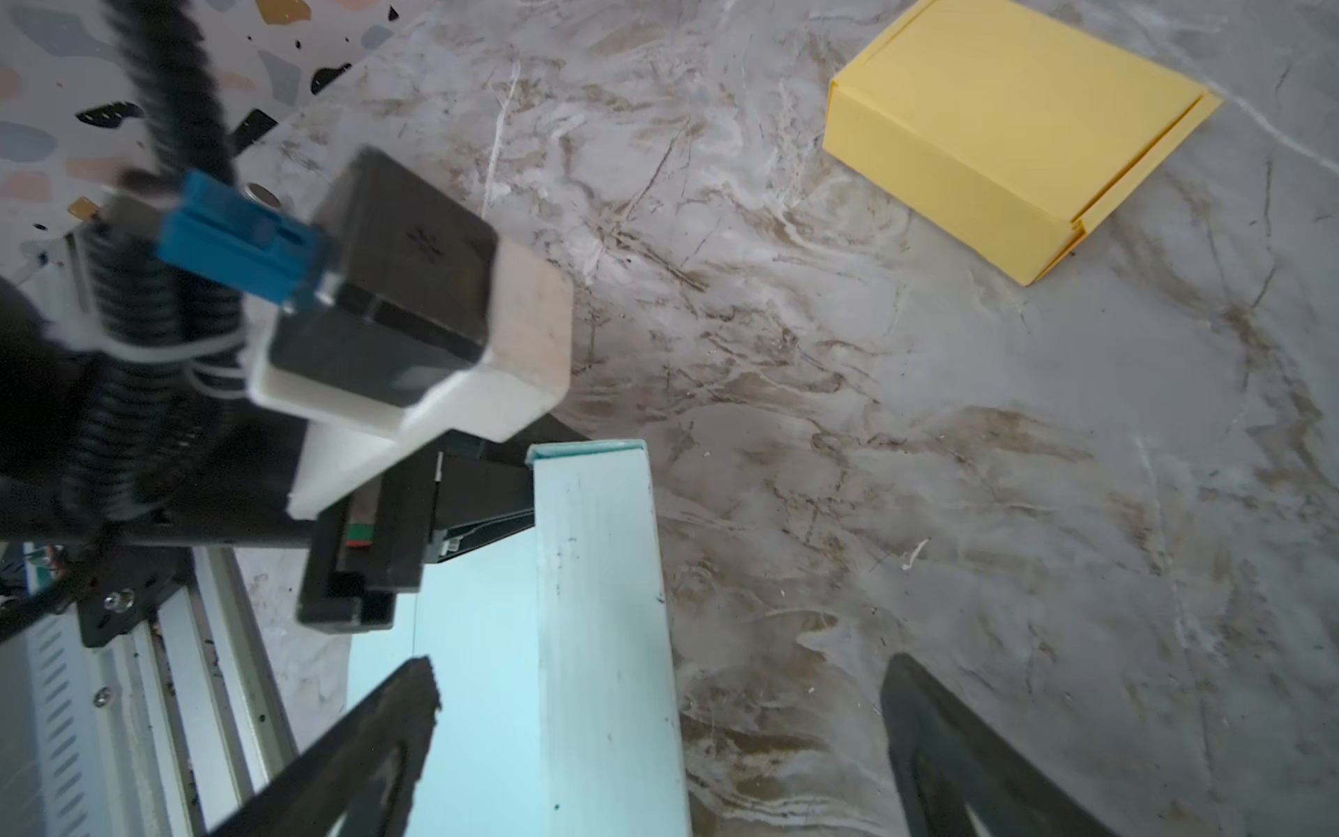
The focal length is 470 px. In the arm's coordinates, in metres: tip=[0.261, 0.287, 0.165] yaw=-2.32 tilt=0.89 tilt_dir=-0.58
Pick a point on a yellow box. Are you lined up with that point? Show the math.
Yellow box: pixel (1011, 123)
Where the gripper would land, going straight down: (716, 652)
Offset right in the image ~ 0.170 m
Offset up in the image ~ 0.232 m
Image right, in the arm's axes = (cos(yaw), sin(yaw)) = (cos(-2.32), sin(-2.32)) = (-0.681, -0.732)
Image up, in the arm's axes = (-sin(yaw), cos(yaw)) = (0.732, -0.681)
Move = offset right * image right + offset up * image up = 0.170 * (-0.681, -0.732) + 0.232 * (0.732, -0.681) = (0.054, -0.282) m
Goal = tip + move = (0.261, 0.287) + (0.054, -0.282) = (0.315, 0.005) m
Distance to move = sqrt(0.054**2 + (-0.282)**2) = 0.287 m
Lined up (within 0.02 m)? 0.287 >= 0.02, so no
